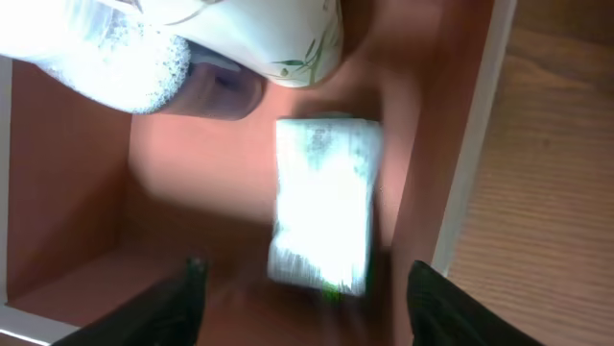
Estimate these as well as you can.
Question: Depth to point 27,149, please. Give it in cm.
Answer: 14.5 centimetres.

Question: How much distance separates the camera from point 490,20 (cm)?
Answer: 10.0 centimetres.

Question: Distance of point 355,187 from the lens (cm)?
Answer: 17.0 centimetres.

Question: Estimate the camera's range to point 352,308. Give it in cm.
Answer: 19.8 centimetres.

